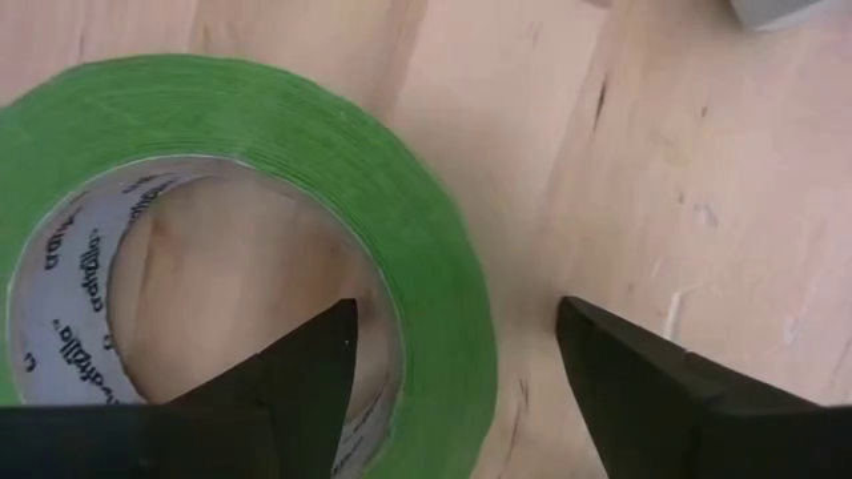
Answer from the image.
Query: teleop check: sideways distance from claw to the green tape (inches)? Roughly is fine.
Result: left: 3
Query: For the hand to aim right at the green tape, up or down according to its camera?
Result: up
